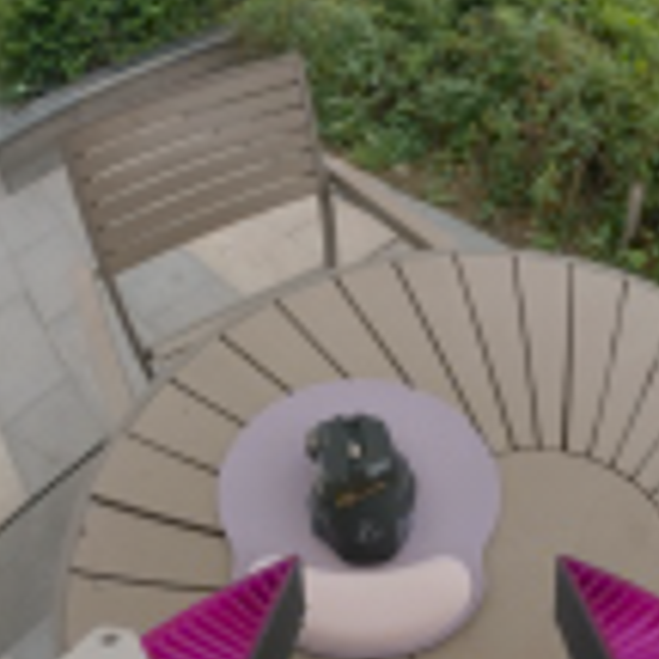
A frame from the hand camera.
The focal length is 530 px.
Query: What's the z-distance of pixel (106, 64) from the camera? Report lengths in cm. Reply in plain English.
Result: 278.5 centimetres from the camera.
Query: Please tell me the depth of pixel (161, 234) as seen from the camera. Report lengths in cm. Reply in plain English.
Result: Approximately 95.5 centimetres.
Query: Under 20 centimetres from the camera, pixel (503, 649)? True or false?
Result: false
